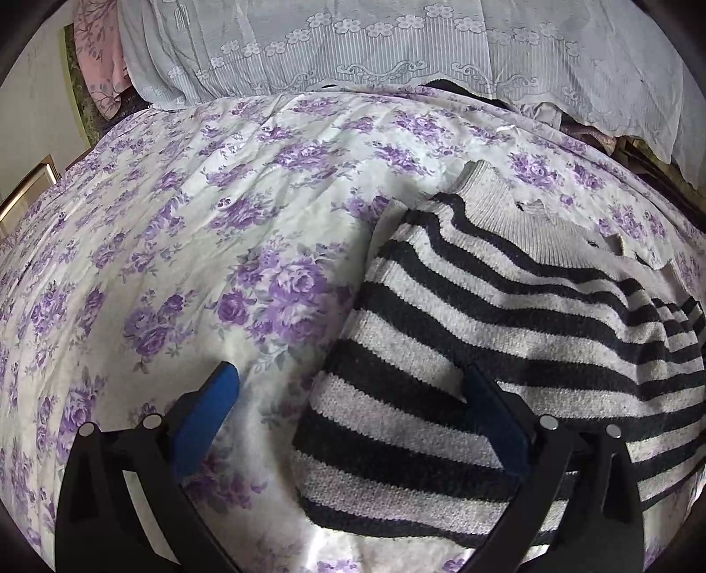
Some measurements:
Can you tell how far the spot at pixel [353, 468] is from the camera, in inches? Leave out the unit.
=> 3.1
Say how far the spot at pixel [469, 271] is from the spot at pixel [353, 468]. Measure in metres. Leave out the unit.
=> 0.113
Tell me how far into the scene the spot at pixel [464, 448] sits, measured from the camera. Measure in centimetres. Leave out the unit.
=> 8.6
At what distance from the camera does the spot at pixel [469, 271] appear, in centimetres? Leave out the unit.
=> 13.9
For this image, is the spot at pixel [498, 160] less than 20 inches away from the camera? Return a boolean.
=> true
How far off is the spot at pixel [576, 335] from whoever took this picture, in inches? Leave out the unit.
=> 4.1
